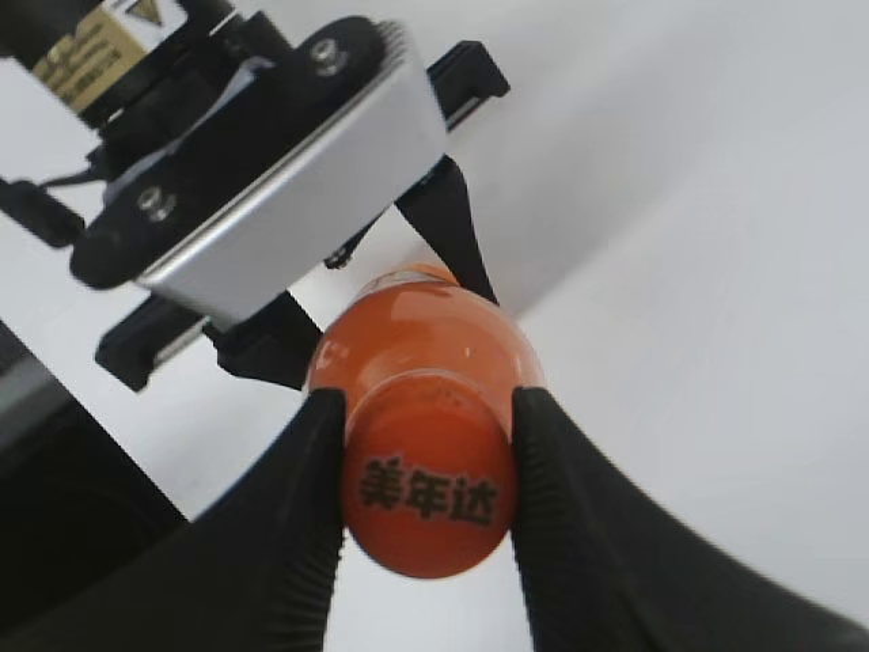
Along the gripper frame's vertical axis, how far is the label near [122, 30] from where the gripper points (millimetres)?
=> 65 millimetres up
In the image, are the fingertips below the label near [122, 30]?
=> yes
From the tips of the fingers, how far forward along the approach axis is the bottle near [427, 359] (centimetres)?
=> 2.1 centimetres
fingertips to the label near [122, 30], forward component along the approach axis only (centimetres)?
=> 8.4 centimetres
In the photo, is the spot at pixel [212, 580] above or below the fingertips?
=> below
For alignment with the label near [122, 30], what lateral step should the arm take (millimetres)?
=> 75 millimetres to the left
